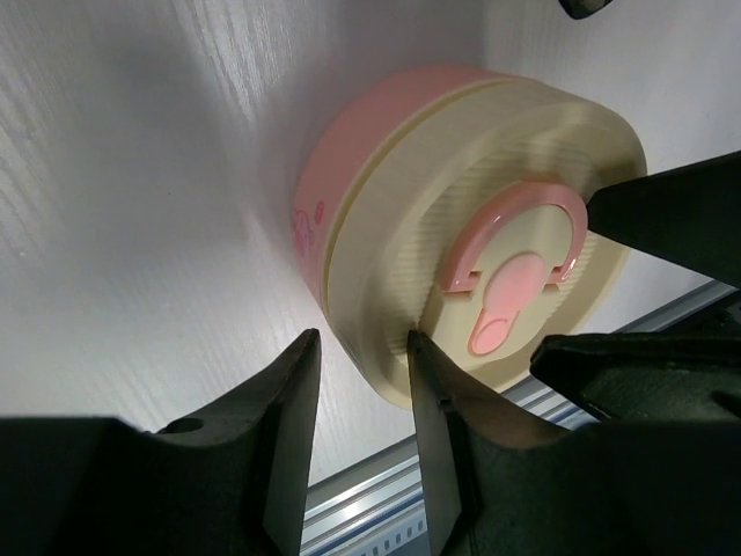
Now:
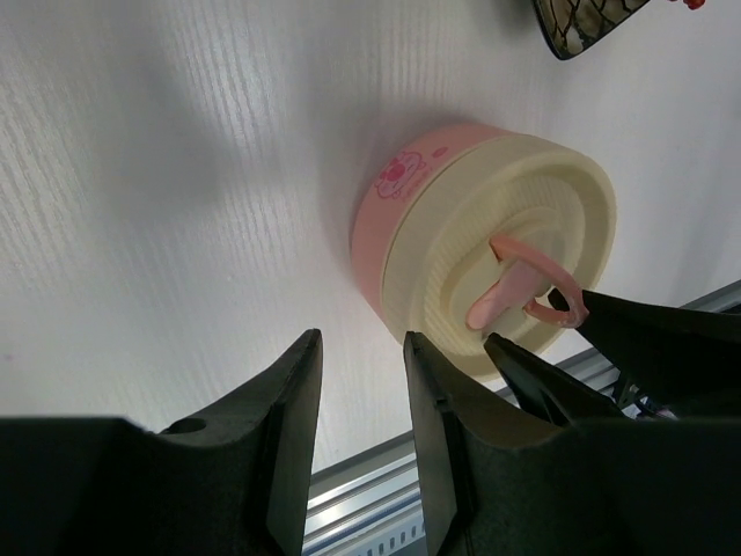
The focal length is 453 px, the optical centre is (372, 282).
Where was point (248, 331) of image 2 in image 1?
[195, 368]
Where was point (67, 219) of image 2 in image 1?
out of view
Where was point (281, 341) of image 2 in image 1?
[238, 373]
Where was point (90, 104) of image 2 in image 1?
out of view
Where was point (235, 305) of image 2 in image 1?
[175, 342]
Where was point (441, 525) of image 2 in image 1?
on the gripper
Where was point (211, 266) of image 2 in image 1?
[137, 304]
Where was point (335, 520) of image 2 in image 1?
[320, 535]
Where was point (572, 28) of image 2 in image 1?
out of view
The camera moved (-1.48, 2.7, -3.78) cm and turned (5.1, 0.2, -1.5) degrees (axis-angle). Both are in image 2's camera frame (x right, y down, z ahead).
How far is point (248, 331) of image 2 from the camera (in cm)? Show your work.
Same point in image 1: (195, 368)
Lens distortion: small
Without the rotation = (195, 368) rotated by (-5.1, -0.2, 1.5) degrees = (187, 406)
Parallax in y = 406 − 331 = 75 px
Pixels from centre = 406 − 282 = 124 px
Depth = (focal length × move down − pixels from centre × move ahead) / parallax = (453 × 2.7 − 124 × (-3.78)) / 75 = (1223.1 − (-468.72)) / 75 = 1691.82 / 75 = 22.6 cm
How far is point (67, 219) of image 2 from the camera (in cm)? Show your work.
Same point in image 1: out of view, so can't triangulate
Estimated depth ≈ 16.4 cm
